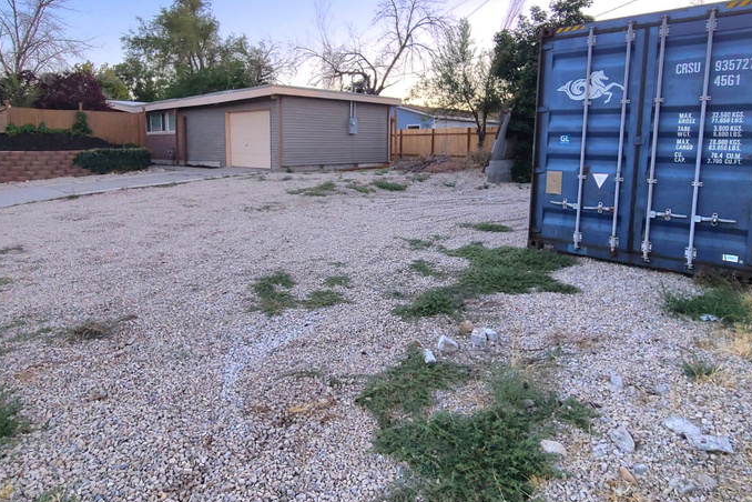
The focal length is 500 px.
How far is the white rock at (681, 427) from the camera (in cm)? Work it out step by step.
Edge pixels: (665, 419), (701, 435)
Real size: about 19.3 cm
Size in pixels = sqrt((701 - 665)^2 + (435 - 419)^2) = 39 px
Distance = focal length * real size / size in pixels = 500 * 19.3 / 39 = 247.4 cm
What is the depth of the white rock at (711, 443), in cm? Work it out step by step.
Edge pixels: (688, 440), (731, 444)
Real size: about 20.0 cm
Size in pixels = sqrt((731 - 688)^2 + (444 - 440)^2) = 43 px
Distance = focal length * real size / size in pixels = 500 * 20.0 / 43 = 232.6 cm
